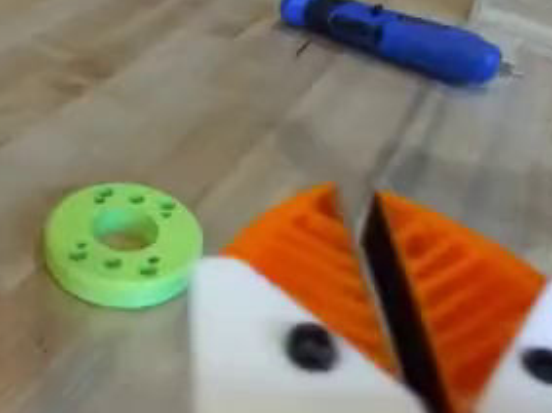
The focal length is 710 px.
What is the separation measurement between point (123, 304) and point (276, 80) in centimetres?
30.4

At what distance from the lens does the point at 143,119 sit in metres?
0.53

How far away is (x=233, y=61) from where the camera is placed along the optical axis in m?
0.63

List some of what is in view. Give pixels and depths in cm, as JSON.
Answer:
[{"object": "blue screwdriver", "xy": [393, 34], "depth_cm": 67.2}]

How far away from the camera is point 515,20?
81.5cm

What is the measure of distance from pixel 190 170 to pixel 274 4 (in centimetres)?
33.1

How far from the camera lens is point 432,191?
523 mm

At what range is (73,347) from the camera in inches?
13.59

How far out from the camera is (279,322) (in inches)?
4.92

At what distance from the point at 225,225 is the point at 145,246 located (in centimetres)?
6.2

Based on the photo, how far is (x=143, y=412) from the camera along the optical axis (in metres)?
0.33

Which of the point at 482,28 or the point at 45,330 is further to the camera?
the point at 482,28

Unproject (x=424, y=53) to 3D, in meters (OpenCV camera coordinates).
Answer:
(0.133, -0.140, 0.666)

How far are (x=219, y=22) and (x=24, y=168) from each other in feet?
1.00

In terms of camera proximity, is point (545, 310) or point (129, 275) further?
point (129, 275)

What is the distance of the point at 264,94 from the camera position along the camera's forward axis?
0.59 metres

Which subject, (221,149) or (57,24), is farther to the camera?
(57,24)

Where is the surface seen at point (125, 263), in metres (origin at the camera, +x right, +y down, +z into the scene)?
(-0.079, 0.030, 0.369)
